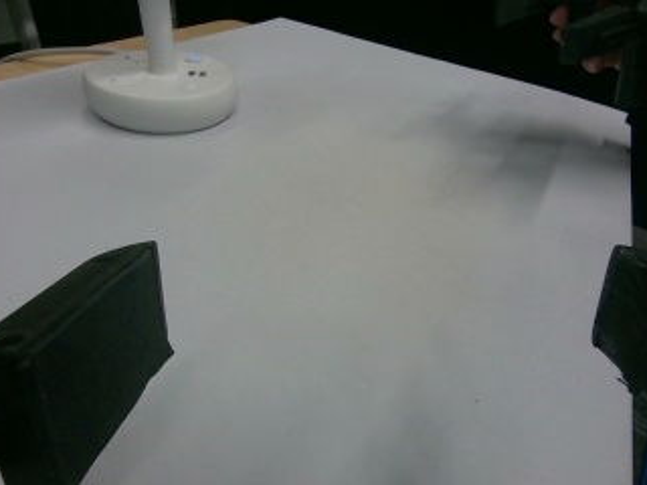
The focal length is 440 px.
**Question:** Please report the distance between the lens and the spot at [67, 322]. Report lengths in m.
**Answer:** Roughly 0.065 metres from the viewpoint.

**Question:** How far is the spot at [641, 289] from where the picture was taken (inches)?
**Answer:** 2.9 inches, roughly.

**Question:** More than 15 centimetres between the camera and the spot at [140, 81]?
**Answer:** Yes

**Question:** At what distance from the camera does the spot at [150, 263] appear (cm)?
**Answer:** I'd estimate 8.5 centimetres.

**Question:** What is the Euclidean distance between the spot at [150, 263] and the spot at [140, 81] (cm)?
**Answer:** Somewhere around 30.1 centimetres.

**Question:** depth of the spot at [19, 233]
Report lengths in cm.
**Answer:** About 23.5 centimetres from the camera.

